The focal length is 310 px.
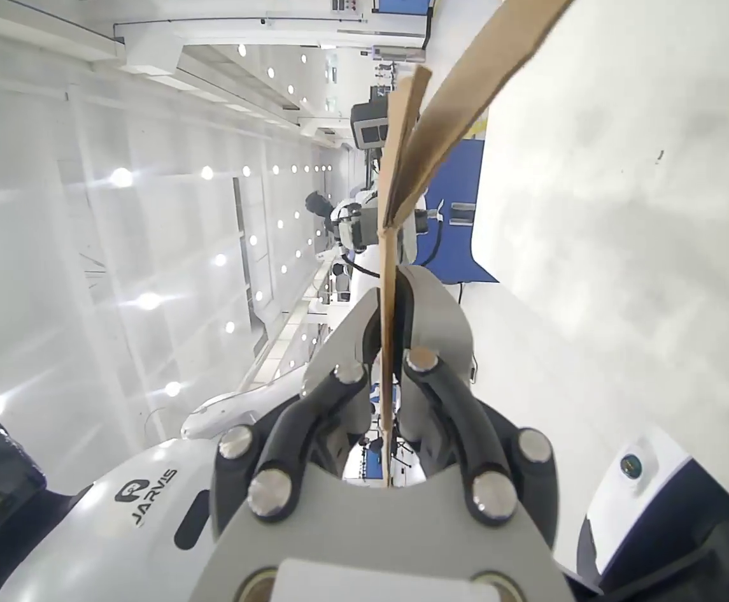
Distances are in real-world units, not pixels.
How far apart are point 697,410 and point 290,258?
7.726m

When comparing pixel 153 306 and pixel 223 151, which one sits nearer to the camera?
pixel 153 306

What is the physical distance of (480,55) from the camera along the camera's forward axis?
0.239ft

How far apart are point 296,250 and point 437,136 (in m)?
7.846

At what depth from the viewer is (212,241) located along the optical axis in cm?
543.3

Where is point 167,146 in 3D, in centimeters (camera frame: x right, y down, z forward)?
(-291.4, -229.7, 449.0)

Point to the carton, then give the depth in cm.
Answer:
(459, 92), 7.7 cm

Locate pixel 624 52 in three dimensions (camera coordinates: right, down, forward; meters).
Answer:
(0.265, -0.252, 0.270)

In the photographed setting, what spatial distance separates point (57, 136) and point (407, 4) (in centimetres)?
506.5

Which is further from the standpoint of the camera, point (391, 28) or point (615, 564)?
point (391, 28)

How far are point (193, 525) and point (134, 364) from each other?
473.2cm

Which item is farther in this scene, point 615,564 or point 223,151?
point 223,151

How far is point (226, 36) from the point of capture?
398.4 centimetres

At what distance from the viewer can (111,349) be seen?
3799mm

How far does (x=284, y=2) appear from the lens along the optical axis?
13.195 ft

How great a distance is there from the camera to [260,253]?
21.880 feet

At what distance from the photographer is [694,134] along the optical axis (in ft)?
0.668

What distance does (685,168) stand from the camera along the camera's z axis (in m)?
0.212
